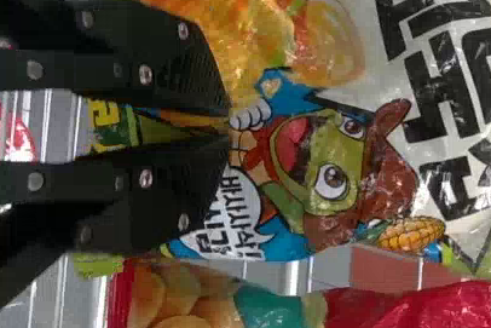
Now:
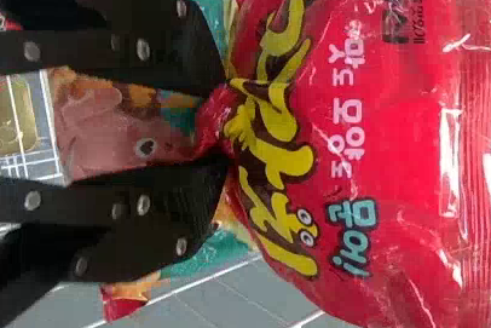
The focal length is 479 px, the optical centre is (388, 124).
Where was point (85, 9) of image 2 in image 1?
on the gripper
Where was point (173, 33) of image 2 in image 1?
moved
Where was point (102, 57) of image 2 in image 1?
on the gripper
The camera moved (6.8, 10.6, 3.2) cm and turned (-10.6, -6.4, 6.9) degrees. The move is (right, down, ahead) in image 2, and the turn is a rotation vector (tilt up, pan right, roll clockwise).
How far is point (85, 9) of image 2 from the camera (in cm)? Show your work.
Match in image 1: it moves with the camera, so can't triangulate
Depth by eye ≈ 11.8 cm
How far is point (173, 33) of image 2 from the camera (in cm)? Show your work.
Match in image 1: it moved, so can't triangulate
Depth by eye ≈ 14.4 cm
